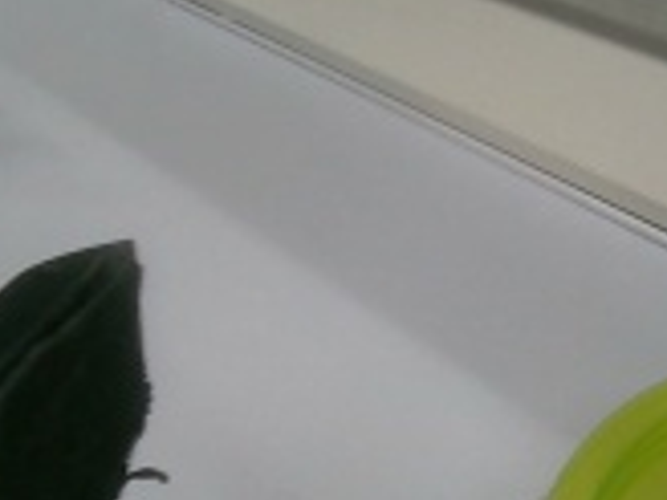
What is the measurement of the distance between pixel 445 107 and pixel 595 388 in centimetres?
13.1

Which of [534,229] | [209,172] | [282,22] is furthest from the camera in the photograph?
[282,22]

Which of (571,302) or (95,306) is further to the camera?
(571,302)

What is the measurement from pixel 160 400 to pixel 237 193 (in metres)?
0.09

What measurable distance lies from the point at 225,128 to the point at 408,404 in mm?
155

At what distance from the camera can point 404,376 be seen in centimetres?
24.7

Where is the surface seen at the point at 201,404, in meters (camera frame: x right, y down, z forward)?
(-0.036, 0.042, 0.246)

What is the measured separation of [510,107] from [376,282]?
0.298 feet

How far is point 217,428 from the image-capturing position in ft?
0.78

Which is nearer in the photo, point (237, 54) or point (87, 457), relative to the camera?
point (87, 457)

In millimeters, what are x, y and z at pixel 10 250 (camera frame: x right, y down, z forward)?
(-107, 0, 301)

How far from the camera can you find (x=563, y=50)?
1.139ft

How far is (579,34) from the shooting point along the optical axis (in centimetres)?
35.5

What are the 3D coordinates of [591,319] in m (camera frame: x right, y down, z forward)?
(0.077, 0.021, 0.258)

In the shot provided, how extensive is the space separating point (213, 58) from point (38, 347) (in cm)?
33.2

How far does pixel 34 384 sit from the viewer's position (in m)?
0.07

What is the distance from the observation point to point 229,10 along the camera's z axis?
399 millimetres

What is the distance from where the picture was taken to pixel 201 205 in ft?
1.03

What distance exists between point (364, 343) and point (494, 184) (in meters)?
0.09

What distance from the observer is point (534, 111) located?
1.039 feet

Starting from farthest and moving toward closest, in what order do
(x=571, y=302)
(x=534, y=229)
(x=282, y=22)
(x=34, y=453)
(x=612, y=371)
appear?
(x=282, y=22) > (x=534, y=229) > (x=571, y=302) > (x=612, y=371) > (x=34, y=453)

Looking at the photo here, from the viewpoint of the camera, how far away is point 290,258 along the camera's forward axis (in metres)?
0.29
